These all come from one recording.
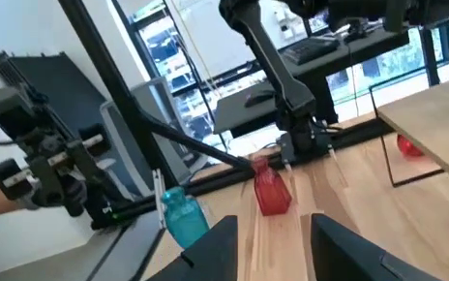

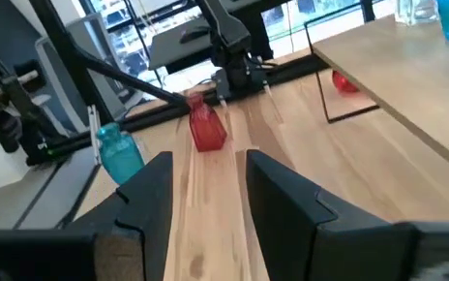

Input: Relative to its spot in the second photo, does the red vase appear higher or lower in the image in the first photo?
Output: lower
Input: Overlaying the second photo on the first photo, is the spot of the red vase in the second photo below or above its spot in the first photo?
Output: above
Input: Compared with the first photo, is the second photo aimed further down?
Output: yes
